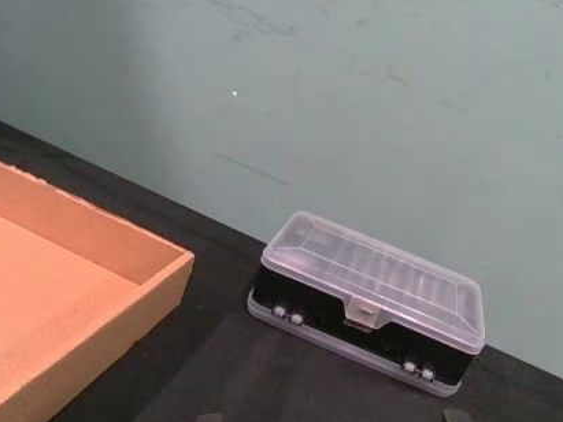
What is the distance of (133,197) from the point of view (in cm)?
46.3

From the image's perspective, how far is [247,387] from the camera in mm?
305

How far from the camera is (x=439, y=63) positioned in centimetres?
61.8

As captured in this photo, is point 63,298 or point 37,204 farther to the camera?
point 37,204

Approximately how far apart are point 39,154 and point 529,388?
451 mm

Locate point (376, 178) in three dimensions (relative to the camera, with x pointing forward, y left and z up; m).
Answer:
(0.684, -0.120, 0.040)

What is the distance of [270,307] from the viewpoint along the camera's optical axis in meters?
0.36

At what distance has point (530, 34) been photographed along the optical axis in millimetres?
577

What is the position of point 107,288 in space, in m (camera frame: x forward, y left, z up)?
(0.345, 0.111, -0.050)

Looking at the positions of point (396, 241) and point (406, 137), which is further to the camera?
point (396, 241)

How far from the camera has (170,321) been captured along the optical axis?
1.103 ft

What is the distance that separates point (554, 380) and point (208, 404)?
0.962ft

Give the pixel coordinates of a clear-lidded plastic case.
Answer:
[369, 302]

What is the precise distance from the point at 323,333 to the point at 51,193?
204mm

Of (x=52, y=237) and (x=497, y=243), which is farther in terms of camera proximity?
(x=497, y=243)

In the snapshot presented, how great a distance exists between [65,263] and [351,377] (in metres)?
0.20

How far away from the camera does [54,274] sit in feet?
1.11

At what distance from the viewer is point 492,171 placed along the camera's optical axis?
0.63 meters
